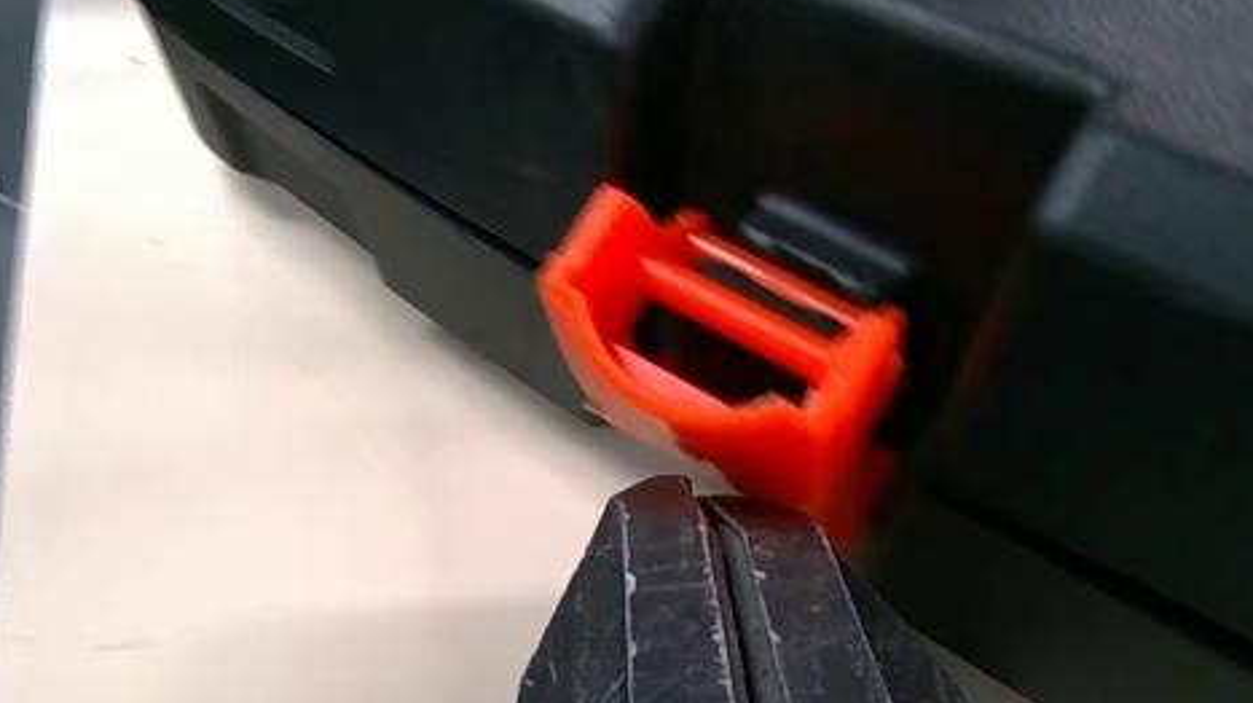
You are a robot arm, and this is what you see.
Q1. Okay, and how long is the orange latch (inches)? Tell me briefly.
A1. I'd say 1.2 inches.

Q2. depth of the orange latch
[inches] Tell me briefly.
A2. Roughly 3.3 inches from the viewpoint.

